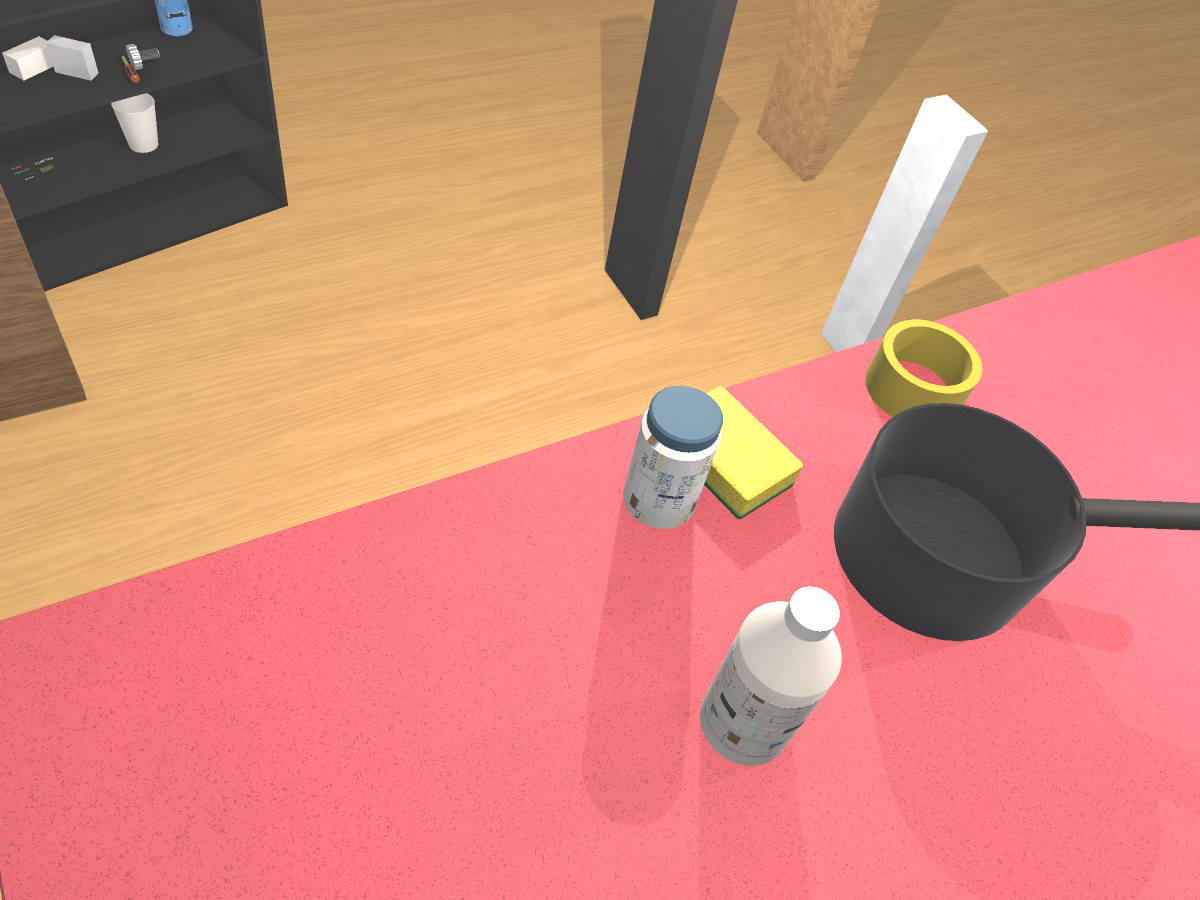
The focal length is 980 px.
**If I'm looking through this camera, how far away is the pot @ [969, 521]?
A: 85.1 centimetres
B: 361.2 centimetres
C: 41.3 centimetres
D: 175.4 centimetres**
A

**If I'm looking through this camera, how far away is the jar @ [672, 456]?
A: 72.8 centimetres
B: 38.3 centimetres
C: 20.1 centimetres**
A

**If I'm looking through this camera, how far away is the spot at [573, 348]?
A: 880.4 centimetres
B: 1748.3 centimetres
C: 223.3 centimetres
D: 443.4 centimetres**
C

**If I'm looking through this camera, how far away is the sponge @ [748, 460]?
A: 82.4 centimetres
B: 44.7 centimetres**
A

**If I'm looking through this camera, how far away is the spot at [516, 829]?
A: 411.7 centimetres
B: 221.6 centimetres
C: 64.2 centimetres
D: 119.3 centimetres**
C

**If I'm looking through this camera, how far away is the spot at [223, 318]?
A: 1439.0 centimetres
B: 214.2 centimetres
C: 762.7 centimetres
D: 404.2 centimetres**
B

